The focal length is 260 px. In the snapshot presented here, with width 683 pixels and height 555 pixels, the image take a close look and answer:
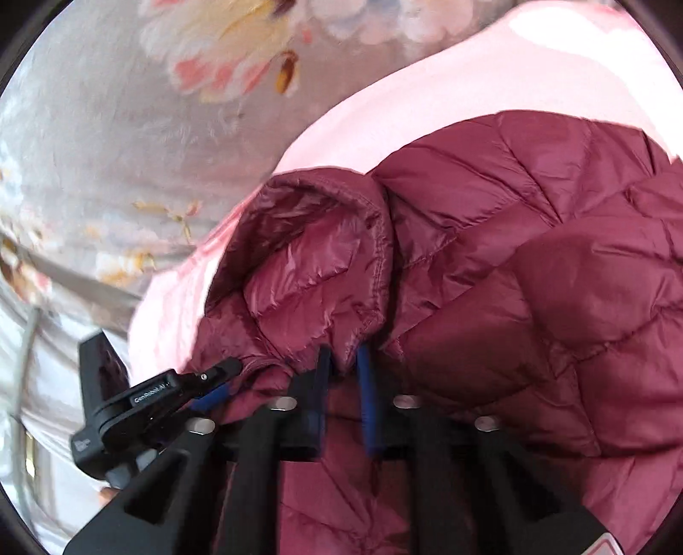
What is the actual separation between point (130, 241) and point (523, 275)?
557 mm

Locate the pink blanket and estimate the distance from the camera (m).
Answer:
[470, 86], 0.144 m

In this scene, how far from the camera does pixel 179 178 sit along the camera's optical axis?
28.9 cm

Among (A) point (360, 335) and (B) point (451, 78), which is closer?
(A) point (360, 335)

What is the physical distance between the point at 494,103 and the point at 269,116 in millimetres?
234

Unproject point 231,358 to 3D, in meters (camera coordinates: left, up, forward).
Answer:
(0.098, -0.063, 0.212)

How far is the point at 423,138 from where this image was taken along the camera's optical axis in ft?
0.428

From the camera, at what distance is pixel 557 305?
0.062 meters

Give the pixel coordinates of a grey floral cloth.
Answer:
(127,128)

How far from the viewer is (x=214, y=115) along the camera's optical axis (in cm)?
22.1

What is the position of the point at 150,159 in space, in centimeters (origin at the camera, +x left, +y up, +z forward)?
(24.2, 16.1, 23.8)

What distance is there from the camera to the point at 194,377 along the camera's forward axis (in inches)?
6.72

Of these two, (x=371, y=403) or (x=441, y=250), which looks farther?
(x=441, y=250)

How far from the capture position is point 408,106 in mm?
179

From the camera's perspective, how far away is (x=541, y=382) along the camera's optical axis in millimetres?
62

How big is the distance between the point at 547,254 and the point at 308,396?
98 mm

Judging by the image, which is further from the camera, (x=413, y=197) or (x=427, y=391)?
(x=413, y=197)

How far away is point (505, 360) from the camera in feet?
0.244
